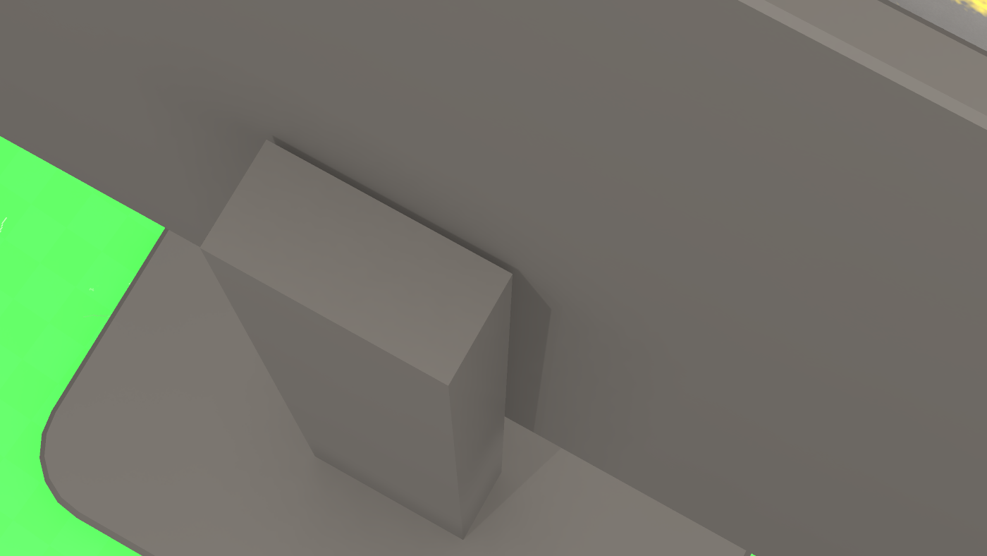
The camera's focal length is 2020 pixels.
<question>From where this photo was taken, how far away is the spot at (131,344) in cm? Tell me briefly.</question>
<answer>The depth at the spot at (131,344) is 65.9 cm.</answer>
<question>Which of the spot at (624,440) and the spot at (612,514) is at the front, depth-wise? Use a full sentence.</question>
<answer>In the comparison between the spot at (624,440) and the spot at (612,514), the closer to the camera is the spot at (624,440).</answer>
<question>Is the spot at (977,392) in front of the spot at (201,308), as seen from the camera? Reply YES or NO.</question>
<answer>YES.</answer>
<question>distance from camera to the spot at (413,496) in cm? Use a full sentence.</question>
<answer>From where the picture was taken, the spot at (413,496) is about 60.2 cm away.</answer>
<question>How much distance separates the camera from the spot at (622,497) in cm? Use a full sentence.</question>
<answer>Measured from the camera, the spot at (622,497) is 64.8 cm away.</answer>
